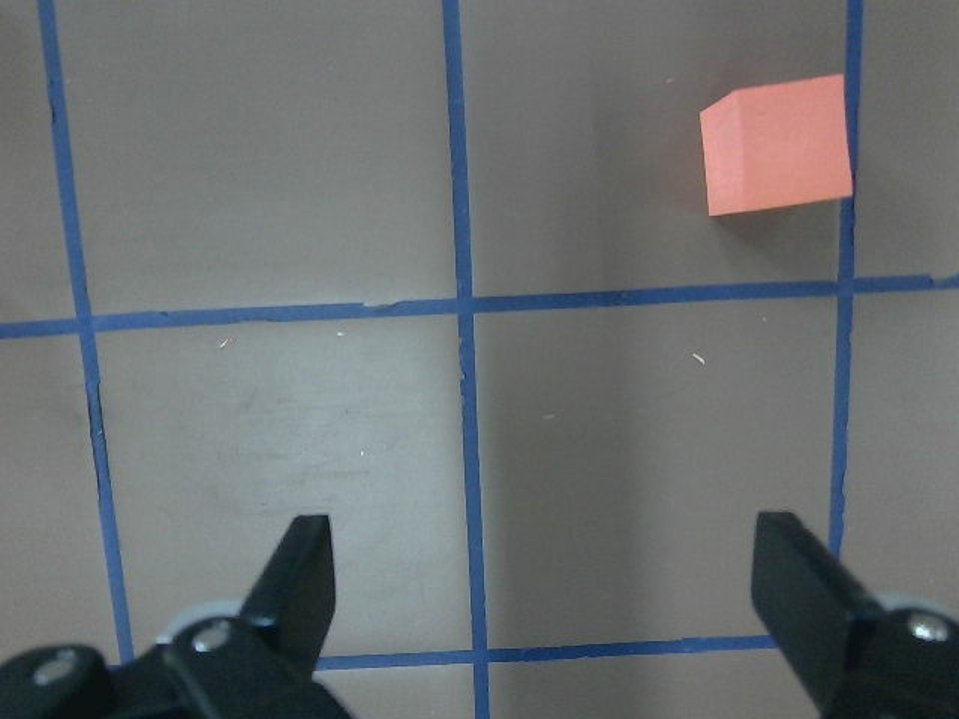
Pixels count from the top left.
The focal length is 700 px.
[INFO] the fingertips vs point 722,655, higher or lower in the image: higher
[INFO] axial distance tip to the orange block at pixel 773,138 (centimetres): 23.9
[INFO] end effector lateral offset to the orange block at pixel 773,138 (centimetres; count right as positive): +13.2
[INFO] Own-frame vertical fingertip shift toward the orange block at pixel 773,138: up
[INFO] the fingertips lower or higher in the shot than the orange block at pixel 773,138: lower
